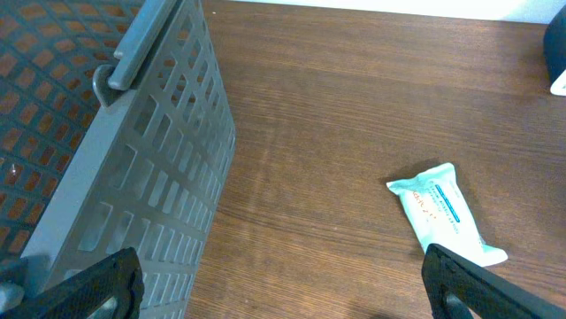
Between the spot at pixel 153,185 and the spot at pixel 470,34, the nearer to the camera turns out to be the spot at pixel 153,185.
Along the camera's viewing axis, the spot at pixel 392,124 is 42.6 cm out.
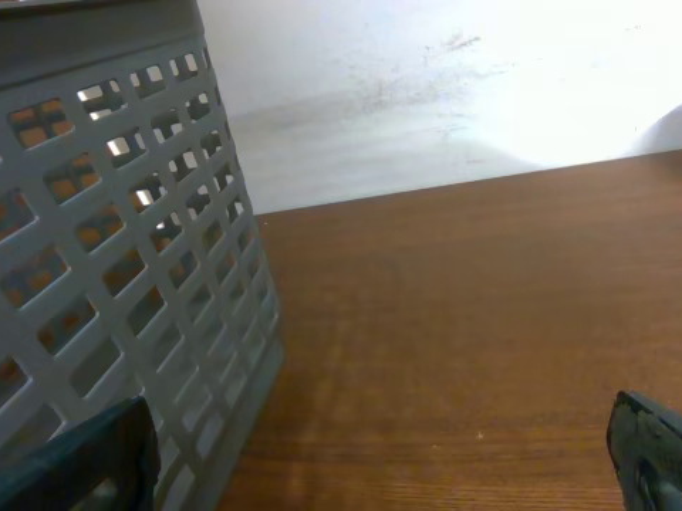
Between the spot at pixel 574,365 and the spot at pixel 476,54, the nearer to the camera turns out to be the spot at pixel 574,365.
Along the camera's viewing axis, the spot at pixel 422,403 is 31.5 cm out.
